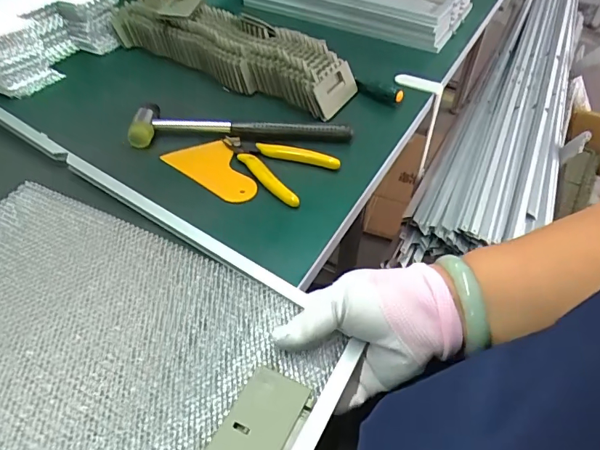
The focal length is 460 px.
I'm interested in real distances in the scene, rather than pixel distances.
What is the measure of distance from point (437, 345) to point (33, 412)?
0.261 meters

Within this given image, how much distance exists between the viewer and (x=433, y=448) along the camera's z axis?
20.5 cm

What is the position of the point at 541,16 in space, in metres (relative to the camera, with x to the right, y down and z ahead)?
(0.529, -0.457, 1.014)

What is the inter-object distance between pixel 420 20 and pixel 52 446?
2.107ft

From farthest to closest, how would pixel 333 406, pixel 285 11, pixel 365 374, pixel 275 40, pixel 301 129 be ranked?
pixel 285 11 > pixel 275 40 > pixel 301 129 > pixel 365 374 > pixel 333 406

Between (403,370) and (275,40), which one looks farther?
(275,40)

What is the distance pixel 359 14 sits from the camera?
0.681 meters

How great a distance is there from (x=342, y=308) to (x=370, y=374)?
5.9cm

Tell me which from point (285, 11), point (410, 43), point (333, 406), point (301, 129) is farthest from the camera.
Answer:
point (285, 11)

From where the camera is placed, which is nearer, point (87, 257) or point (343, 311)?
point (343, 311)

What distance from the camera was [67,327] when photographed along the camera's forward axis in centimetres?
33.4

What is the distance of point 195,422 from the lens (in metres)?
0.294

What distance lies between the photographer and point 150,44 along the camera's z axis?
2.077 feet

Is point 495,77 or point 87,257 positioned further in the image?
point 495,77

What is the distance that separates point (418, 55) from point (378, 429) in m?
0.612

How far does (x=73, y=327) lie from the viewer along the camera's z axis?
1.097ft

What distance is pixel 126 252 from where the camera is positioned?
0.385 metres

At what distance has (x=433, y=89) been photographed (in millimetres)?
598

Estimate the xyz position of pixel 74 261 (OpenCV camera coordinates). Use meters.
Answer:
(-0.184, 0.030, 0.377)

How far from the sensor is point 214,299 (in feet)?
1.173

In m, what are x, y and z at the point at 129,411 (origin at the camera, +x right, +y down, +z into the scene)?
(-0.109, 0.119, 0.295)

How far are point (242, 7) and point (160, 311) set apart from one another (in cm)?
63.6

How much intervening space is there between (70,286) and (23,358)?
2.47 inches
